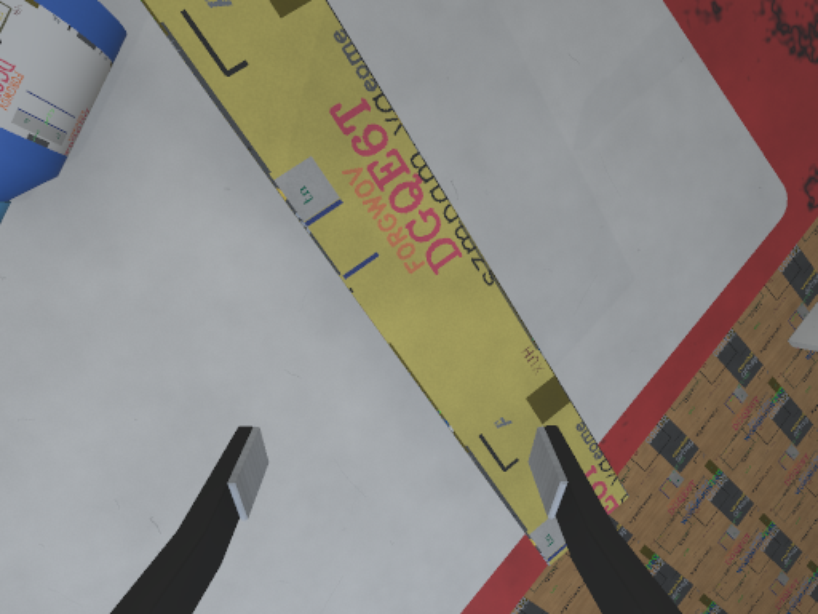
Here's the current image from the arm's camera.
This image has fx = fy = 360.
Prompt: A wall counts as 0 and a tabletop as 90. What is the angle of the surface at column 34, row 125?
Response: 27°

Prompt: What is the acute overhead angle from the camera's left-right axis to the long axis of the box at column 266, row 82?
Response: 55°

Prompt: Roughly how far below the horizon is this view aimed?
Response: 76°

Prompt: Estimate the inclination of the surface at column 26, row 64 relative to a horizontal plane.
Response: 42°

